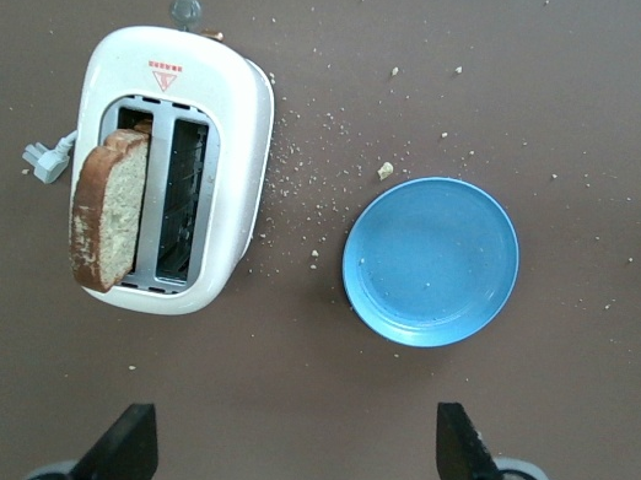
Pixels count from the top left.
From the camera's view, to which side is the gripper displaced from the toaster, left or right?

Right

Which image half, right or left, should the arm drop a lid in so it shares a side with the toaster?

Left

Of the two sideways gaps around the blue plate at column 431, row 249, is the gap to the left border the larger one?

Yes

